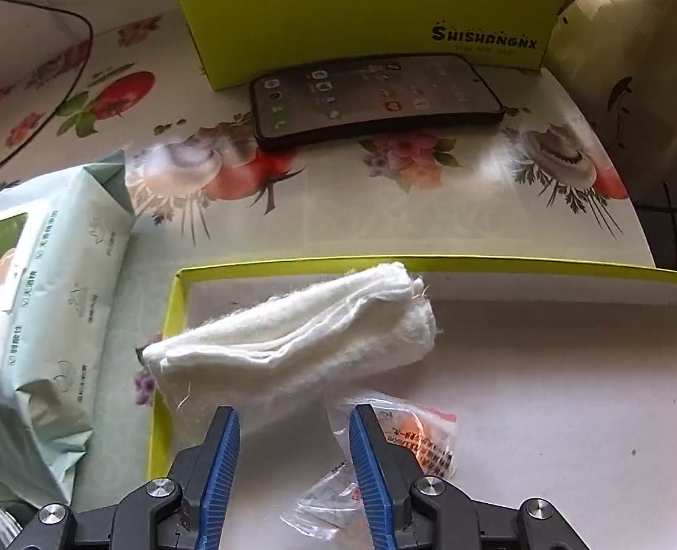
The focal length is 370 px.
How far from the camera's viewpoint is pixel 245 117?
0.229 metres

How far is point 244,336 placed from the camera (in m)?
0.119

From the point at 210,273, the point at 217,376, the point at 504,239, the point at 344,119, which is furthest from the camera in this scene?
the point at 344,119

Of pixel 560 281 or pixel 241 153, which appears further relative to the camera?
pixel 241 153

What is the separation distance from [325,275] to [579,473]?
0.480 feet

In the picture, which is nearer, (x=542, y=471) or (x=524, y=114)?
(x=542, y=471)

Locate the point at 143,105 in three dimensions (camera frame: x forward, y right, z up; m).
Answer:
(0.248, -0.151, 0.144)

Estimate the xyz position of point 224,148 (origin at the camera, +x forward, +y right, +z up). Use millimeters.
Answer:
(217, -69, 82)

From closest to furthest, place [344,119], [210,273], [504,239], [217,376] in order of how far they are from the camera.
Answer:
[217,376] → [210,273] → [504,239] → [344,119]

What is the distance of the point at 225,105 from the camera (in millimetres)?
237

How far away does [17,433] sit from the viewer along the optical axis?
0.097m

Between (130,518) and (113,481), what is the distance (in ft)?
0.379

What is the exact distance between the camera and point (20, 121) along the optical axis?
0.277 meters

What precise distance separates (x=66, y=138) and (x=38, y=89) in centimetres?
18.0

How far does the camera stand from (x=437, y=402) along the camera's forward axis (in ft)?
0.470

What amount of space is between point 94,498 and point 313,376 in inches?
5.43

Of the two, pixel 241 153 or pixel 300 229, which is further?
pixel 241 153

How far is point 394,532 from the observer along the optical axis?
62 millimetres

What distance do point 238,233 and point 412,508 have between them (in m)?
0.156

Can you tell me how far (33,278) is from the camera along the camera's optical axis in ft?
0.379

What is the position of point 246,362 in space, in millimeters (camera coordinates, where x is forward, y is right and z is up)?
(113, -29, -28)

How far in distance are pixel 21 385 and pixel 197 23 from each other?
23.2 centimetres

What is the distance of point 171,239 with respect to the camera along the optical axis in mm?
190
